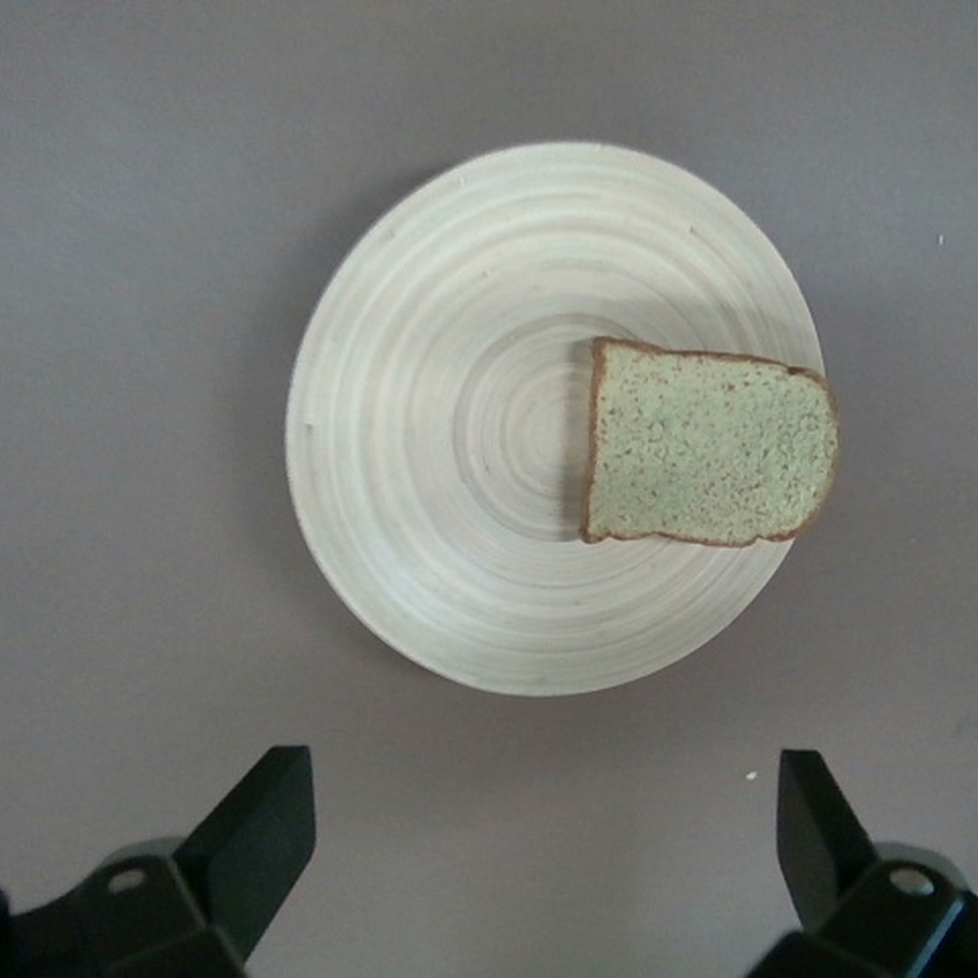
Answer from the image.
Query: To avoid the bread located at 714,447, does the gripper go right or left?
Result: Left
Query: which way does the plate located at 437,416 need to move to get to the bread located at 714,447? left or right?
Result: Right
